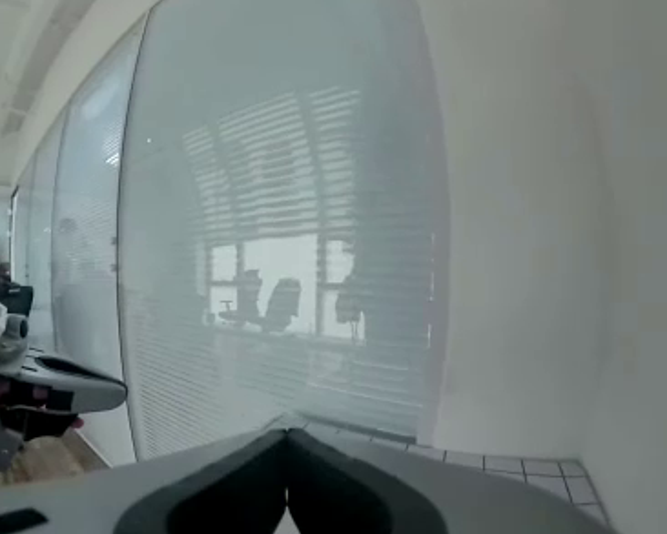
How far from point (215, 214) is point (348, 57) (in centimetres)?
47.5

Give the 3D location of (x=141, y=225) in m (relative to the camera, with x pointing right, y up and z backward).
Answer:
(-0.630, 0.155, -0.776)

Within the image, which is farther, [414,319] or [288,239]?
[288,239]

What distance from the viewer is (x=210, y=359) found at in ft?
2.141

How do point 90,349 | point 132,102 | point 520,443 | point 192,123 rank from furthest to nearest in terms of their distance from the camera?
1. point 90,349
2. point 132,102
3. point 192,123
4. point 520,443

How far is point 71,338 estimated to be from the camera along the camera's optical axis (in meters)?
1.066

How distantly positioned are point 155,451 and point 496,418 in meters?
1.123

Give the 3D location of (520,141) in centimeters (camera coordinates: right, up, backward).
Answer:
(31.1, 21.0, -40.8)

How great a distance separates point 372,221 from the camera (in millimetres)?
509

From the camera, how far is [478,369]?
41.7cm

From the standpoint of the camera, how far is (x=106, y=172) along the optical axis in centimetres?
89.5

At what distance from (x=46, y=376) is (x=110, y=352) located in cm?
104.0

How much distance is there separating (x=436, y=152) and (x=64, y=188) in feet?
6.126

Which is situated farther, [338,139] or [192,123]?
[192,123]

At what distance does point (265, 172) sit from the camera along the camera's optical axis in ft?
1.956

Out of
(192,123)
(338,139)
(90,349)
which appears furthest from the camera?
(90,349)

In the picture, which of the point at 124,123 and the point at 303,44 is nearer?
the point at 303,44

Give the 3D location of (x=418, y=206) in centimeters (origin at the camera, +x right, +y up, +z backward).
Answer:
(14.8, 10.5, -47.8)

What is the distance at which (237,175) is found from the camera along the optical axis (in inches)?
24.61

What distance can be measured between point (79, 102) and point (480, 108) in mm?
2049

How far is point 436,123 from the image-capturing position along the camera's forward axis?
1.523 feet

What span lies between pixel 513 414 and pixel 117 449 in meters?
1.548

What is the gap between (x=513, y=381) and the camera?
394 millimetres
